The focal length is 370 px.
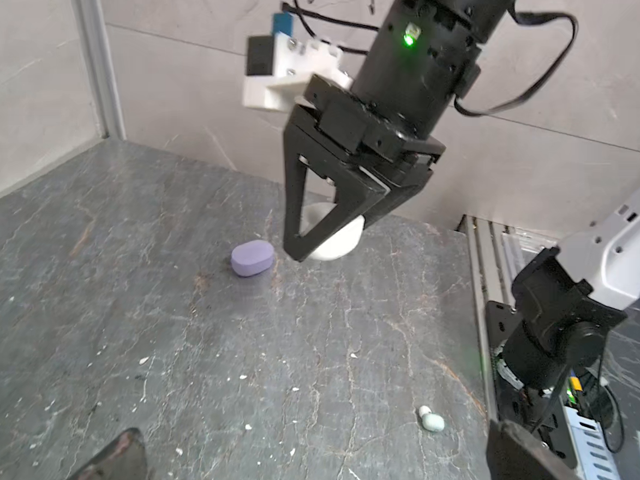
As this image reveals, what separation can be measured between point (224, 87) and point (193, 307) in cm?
41.3

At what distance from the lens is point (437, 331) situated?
1.545 ft

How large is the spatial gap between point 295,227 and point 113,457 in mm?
168

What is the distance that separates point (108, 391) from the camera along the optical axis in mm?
357

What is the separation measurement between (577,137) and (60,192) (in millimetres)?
816

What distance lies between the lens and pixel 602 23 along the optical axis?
0.492m

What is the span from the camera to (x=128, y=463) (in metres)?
0.082

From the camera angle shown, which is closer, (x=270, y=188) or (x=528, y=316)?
(x=528, y=316)

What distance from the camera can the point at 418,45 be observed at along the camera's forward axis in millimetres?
193

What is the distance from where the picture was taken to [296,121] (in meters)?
0.207

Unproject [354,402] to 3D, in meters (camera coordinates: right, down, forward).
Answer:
(0.037, 0.159, 0.383)

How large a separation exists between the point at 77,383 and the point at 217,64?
52.2 cm

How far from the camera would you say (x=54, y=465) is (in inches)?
11.98

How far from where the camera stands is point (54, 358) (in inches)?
14.67

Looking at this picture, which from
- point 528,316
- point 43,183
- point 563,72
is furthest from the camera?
point 43,183

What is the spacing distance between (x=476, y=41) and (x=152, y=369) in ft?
1.270

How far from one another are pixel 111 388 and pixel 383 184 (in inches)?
12.82

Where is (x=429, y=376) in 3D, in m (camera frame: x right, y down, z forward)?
(0.126, 0.146, 0.419)

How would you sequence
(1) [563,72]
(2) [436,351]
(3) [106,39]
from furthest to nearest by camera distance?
(3) [106,39], (1) [563,72], (2) [436,351]

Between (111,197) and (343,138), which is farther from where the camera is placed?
(111,197)

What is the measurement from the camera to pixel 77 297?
0.433 m

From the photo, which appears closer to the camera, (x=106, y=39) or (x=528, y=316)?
(x=528, y=316)

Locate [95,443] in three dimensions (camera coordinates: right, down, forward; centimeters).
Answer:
(-19.7, 16.7, 32.1)
